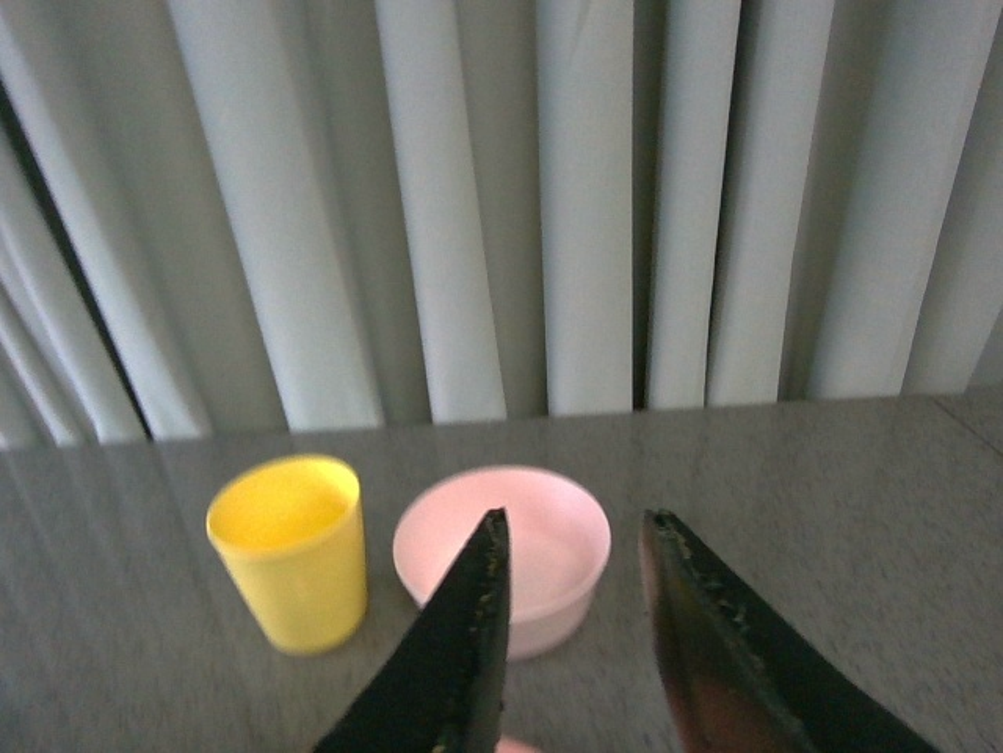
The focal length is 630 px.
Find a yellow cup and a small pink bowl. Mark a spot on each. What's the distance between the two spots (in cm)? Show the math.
Yellow cup: pixel (290, 548), depth ≈ 29.8 cm
Small pink bowl: pixel (552, 552), depth ≈ 39.5 cm
Offset in the image plane ≈ 13.6 cm
Depth offset = 39.5 - 29.8 = 9.7 cm
Distance = sqrt(offset in the image plane^2 + depth offset^2) = sqrt(13.6^2 + 9.7^2) = 16.7 cm
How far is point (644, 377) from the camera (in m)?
0.576
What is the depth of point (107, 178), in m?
0.437
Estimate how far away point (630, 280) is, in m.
0.496
